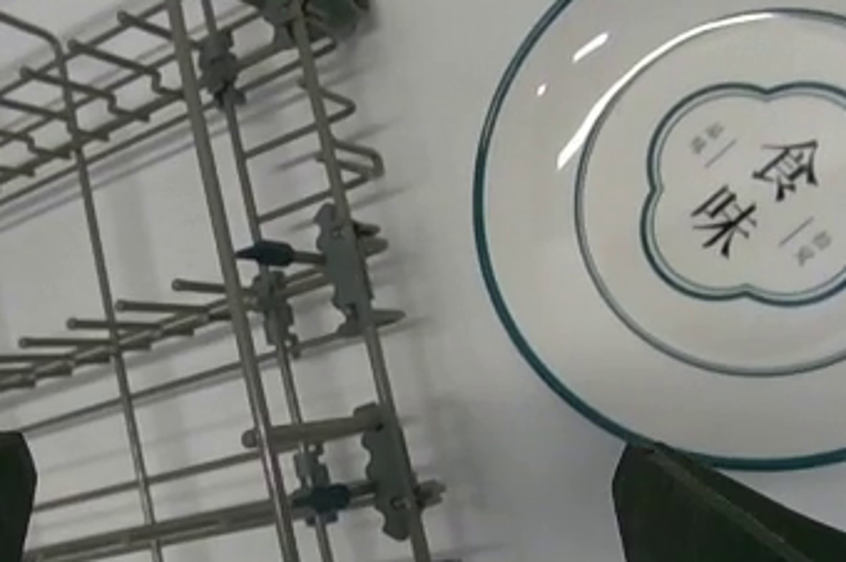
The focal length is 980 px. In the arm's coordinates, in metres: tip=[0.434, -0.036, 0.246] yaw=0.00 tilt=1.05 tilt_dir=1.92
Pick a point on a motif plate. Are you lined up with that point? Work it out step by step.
Motif plate: at (792, 177)
Where the gripper would land if it went straight down: (664, 436)
Gap right in the image ≈ 0.049 m
Gap up in the image ≈ 0.093 m
Image right, in the arm's axes = (cos(yaw), sin(yaw)) = (cos(0.00), sin(0.00)) = (1.000, 0.000)
Image up, in the arm's axes = (-sin(yaw), cos(yaw)) = (0.000, 1.000)
Move = gap right * image right + gap up * image up = 0.049 * (1.000, 0.000) + 0.093 * (0.000, 1.000) = (0.049, 0.093) m
Target = tip + move = (0.434, -0.036) + (0.049, 0.093) = (0.483, 0.057) m
Length of the move = sqrt(0.049^2 + 0.093^2) = 0.105 m
Lined up (within 0.02 m)? 0.105 >= 0.02, so no
